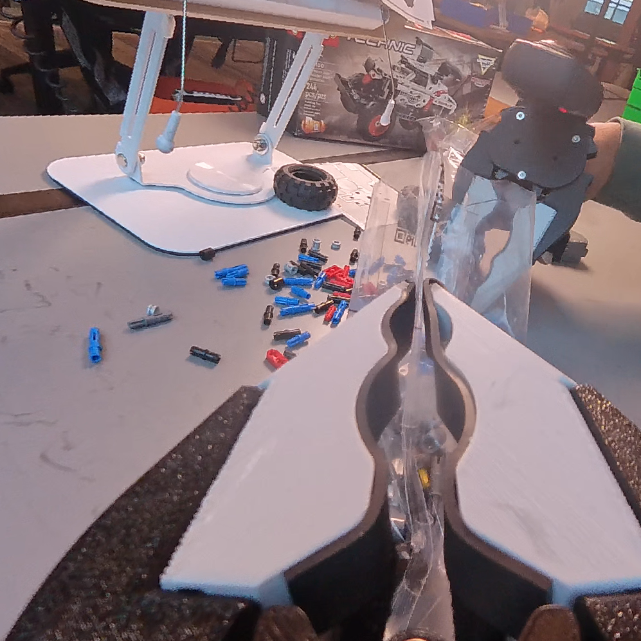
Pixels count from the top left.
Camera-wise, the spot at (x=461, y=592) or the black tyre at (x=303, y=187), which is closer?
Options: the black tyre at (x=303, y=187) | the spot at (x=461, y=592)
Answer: the spot at (x=461, y=592)
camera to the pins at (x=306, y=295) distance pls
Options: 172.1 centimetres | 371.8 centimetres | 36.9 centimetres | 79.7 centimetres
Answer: 36.9 centimetres
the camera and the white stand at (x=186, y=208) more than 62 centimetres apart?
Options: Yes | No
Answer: No
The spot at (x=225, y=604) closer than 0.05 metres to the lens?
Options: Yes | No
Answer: No
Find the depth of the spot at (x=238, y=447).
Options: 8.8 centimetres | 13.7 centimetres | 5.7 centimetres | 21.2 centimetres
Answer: 8.8 centimetres
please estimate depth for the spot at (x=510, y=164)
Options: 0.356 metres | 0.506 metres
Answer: 0.356 metres
